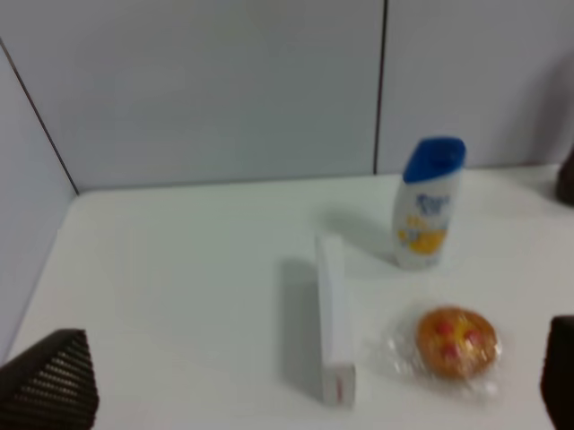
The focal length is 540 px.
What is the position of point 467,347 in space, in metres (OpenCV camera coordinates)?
(0.164, 0.123, 0.498)

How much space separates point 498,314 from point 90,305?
42.7 centimetres

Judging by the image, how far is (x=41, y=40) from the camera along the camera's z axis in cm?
58.1

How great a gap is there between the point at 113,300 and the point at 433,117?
42.2cm

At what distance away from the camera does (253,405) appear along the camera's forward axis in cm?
49.6

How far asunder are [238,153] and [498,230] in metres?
0.324

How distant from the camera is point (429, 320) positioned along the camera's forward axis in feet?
1.700

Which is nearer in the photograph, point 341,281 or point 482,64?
point 341,281

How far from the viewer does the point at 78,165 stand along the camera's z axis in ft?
2.319

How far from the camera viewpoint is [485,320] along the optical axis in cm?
51.7

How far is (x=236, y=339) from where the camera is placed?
548 mm

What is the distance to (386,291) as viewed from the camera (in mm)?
576

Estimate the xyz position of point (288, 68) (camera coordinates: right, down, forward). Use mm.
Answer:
(2, -158, 603)

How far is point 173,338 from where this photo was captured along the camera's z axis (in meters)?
0.556

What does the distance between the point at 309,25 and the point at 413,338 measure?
332 millimetres

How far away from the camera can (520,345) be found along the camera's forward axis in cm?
52.2

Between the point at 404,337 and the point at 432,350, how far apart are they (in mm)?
37

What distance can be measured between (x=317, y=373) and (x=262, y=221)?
21.5cm

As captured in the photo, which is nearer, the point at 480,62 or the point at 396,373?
the point at 396,373

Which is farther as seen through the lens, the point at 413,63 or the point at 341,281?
the point at 413,63

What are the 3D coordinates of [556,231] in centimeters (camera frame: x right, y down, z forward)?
(30.5, 2.2, 62.4)
